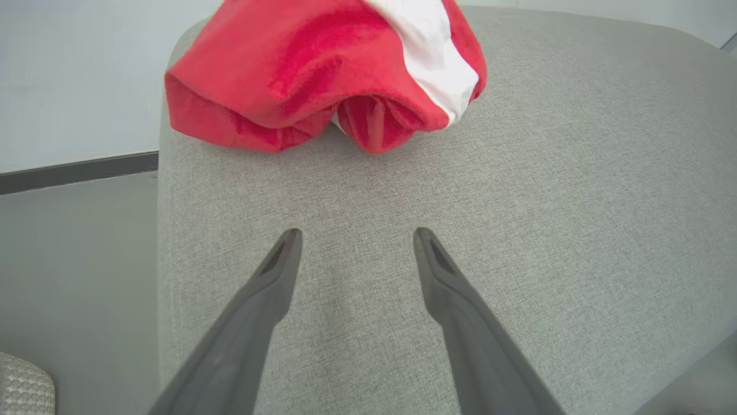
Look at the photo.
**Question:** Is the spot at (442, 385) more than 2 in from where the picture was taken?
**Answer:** Yes

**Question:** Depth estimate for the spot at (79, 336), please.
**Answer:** The camera is 15.2 in from the spot at (79, 336).

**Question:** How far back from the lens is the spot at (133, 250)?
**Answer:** Roughly 18.3 in.

